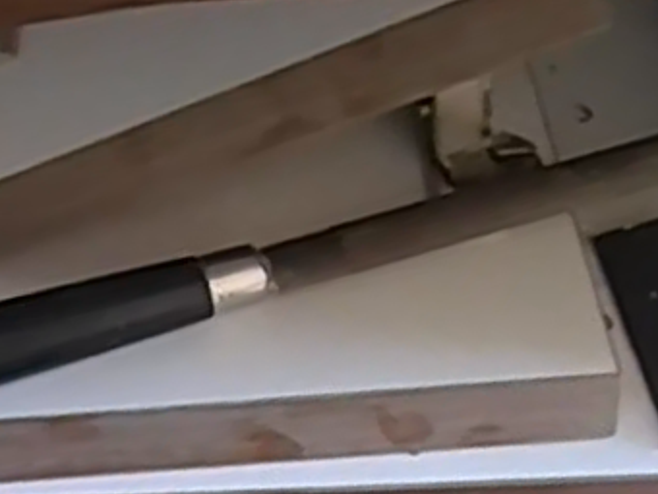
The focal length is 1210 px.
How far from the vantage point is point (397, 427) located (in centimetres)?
36.1

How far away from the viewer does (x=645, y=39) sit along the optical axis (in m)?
0.484

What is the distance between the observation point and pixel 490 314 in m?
0.370

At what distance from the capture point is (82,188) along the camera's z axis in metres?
0.361

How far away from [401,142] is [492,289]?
0.070 meters

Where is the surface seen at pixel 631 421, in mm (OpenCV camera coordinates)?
(92, 53, 371)

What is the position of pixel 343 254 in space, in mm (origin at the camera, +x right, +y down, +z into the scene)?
(4, 3, 377)

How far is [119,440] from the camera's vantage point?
0.358 metres

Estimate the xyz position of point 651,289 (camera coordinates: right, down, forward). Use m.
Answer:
(0.104, 0.014, 0.398)

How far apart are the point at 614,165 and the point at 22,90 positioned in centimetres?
19.6

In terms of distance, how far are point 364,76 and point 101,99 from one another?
4.15 inches

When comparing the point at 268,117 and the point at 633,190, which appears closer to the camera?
the point at 268,117

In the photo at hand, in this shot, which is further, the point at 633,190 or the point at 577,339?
the point at 633,190

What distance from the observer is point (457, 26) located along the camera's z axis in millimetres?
329

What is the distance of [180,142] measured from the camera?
0.350 m

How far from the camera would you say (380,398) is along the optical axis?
358 mm

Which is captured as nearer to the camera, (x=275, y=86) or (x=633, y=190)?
(x=275, y=86)

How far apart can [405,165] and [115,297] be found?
0.114 m

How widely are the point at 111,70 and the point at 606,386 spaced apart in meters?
0.186

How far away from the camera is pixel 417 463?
0.365m
